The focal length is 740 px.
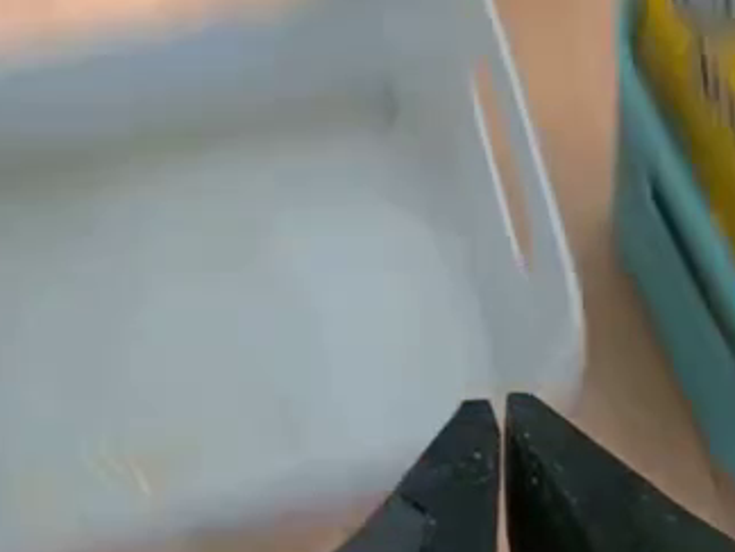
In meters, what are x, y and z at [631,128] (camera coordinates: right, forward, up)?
(0.061, 0.168, 0.034)

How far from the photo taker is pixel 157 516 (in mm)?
192

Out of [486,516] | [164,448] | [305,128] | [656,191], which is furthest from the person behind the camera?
[305,128]

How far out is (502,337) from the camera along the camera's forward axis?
206 millimetres

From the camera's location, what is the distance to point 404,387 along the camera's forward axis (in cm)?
20.5

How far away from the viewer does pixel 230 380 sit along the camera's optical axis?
0.694 ft

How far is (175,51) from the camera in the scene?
233 mm

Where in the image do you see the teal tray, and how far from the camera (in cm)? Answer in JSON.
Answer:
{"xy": [717, 364], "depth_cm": 16.5}

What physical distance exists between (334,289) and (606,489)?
153mm

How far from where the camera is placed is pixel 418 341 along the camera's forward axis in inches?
8.28

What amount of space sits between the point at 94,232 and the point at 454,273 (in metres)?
0.114

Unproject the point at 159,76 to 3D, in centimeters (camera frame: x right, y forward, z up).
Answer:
(-6.4, 23.9, 6.2)

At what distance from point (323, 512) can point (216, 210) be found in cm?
10.1

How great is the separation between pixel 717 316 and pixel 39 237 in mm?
200

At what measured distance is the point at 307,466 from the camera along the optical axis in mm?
195

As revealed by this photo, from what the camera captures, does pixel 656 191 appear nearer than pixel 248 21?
Yes

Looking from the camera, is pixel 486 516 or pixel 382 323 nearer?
pixel 486 516

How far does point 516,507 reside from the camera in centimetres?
8.6

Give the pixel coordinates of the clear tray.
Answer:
(148, 298)
